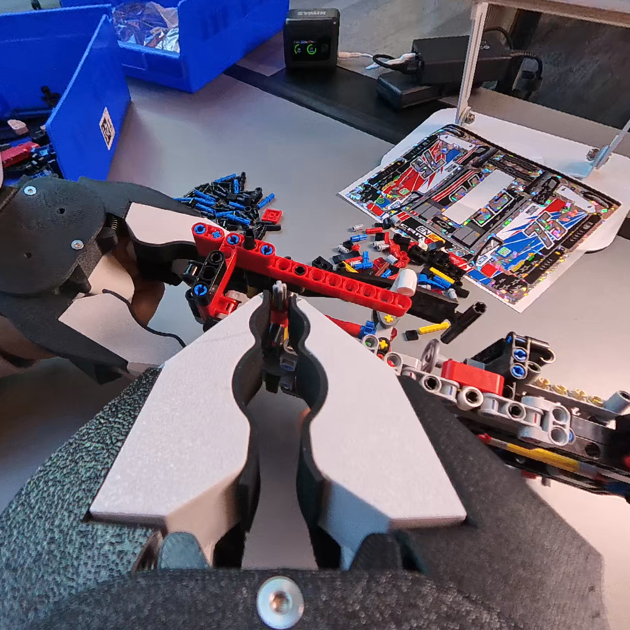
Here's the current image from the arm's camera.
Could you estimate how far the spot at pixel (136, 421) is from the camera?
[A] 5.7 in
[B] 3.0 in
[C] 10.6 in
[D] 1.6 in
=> B
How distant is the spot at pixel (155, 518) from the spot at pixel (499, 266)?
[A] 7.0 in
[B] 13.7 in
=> B
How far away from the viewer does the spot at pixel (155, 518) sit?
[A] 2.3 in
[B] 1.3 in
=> A
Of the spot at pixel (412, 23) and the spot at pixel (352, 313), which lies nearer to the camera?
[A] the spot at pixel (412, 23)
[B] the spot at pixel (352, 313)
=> B
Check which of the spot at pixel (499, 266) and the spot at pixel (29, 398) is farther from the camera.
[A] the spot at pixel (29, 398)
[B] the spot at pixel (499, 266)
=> B
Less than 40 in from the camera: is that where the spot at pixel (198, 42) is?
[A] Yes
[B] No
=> A
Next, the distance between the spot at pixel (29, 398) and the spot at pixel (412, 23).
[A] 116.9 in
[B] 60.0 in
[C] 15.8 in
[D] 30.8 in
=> A
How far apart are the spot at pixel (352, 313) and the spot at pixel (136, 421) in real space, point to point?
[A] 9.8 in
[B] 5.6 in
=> A
